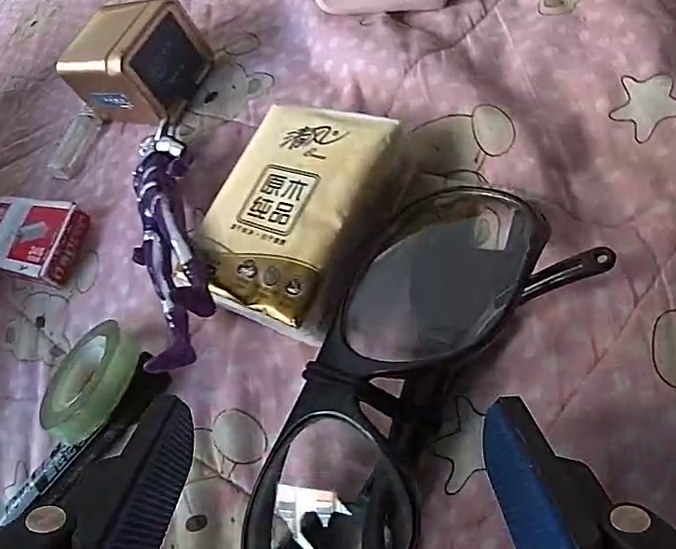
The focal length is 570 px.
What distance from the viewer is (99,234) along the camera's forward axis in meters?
0.239

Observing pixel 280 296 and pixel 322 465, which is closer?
pixel 322 465

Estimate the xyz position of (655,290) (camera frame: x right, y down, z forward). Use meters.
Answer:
(0.086, 0.005, 0.139)

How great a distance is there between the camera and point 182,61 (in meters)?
0.246

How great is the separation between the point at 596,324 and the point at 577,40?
11.5 cm

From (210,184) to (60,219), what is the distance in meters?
0.072

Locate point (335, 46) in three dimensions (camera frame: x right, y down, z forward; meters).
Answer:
(-0.001, -0.097, 0.232)

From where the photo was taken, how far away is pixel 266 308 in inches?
6.55

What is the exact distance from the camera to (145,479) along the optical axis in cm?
9.0

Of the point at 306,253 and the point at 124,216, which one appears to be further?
the point at 124,216

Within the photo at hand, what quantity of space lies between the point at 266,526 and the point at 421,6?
8.23 inches

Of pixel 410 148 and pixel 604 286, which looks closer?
pixel 604 286

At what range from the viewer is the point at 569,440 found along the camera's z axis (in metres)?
0.131

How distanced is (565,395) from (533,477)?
0.055m

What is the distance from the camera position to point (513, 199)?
160 millimetres

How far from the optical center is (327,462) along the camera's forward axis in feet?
0.459

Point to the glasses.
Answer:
[385, 362]

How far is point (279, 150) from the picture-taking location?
0.617 feet
